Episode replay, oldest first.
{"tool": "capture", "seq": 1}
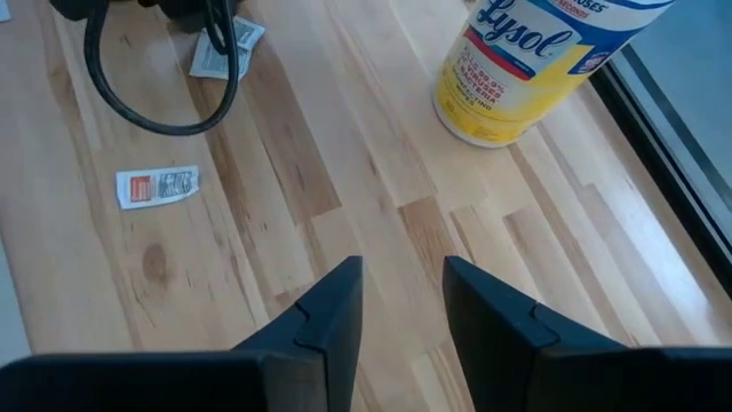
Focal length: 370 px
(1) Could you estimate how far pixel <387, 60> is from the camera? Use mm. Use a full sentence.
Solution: Relative to the camera, pixel <387, 60> sits at a depth of 378 mm.
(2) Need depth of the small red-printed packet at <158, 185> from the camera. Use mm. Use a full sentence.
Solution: Seen from the camera, the small red-printed packet at <158, 185> lies at a depth of 301 mm.
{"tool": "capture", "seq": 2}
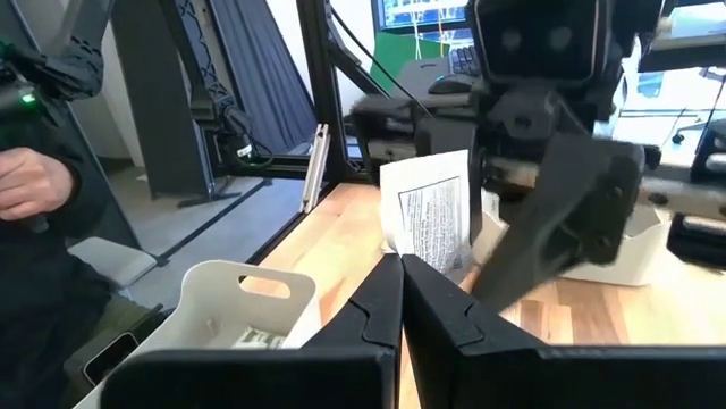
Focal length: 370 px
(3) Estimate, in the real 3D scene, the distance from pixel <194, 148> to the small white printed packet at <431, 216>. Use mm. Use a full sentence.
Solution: The Euclidean distance from pixel <194, 148> to the small white printed packet at <431, 216> measures 2792 mm.
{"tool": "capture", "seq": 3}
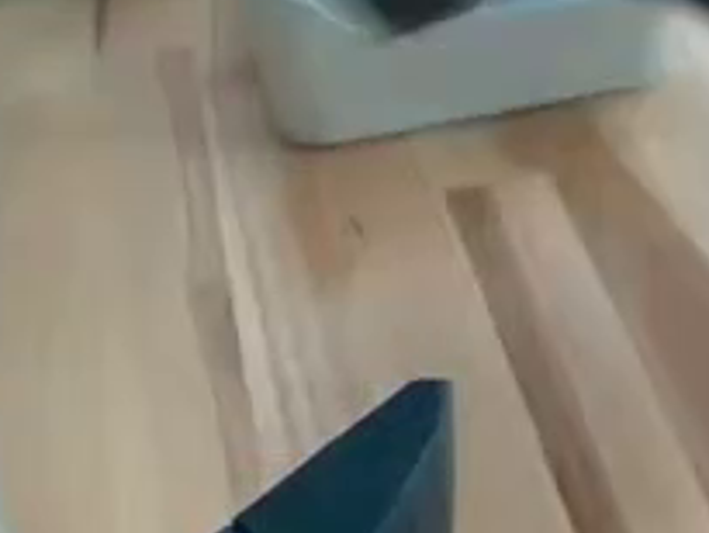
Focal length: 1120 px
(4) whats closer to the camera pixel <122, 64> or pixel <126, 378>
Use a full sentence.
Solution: Of pixel <122, 64> and pixel <126, 378>, the shallower in depth is pixel <126, 378>.
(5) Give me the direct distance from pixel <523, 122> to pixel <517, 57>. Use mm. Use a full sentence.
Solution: The vector from pixel <523, 122> to pixel <517, 57> has a length of 33 mm.
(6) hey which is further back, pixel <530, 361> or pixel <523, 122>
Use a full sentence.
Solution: Checking pixel <530, 361> against pixel <523, 122>, the farther from the camera turns out to be pixel <523, 122>.
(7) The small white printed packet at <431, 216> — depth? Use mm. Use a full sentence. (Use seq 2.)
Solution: The small white printed packet at <431, 216> is at a depth of 136 mm.
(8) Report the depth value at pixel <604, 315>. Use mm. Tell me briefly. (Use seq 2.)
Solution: The camera is separated from pixel <604, 315> by 339 mm.
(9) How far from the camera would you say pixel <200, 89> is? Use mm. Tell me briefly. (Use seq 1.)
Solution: Looking through the camera, pixel <200, 89> is about 333 mm away.
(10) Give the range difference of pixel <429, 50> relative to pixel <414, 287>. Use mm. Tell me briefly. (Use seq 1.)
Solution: Relative to pixel <414, 287>, pixel <429, 50> is further back by 78 mm.
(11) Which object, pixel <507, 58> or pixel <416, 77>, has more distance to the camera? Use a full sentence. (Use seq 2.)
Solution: Of pixel <507, 58> and pixel <416, 77>, the one farther from the camera is pixel <416, 77>.
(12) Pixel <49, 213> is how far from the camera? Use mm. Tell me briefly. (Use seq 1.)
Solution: The scene depth at pixel <49, 213> is 281 mm.
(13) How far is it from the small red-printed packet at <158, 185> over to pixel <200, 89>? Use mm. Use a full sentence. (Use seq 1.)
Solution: The segment joining the small red-printed packet at <158, 185> and pixel <200, 89> has a length of 97 mm.
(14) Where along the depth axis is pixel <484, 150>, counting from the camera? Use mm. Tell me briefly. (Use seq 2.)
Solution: The depth of pixel <484, 150> is 175 mm.
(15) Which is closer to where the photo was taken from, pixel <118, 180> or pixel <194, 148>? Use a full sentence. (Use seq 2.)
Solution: Comparing pixel <118, 180> with pixel <194, 148>, the nearer to the camera is pixel <194, 148>.
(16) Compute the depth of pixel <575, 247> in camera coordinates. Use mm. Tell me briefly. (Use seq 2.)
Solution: Along the camera's viewing axis, pixel <575, 247> is 150 mm out.
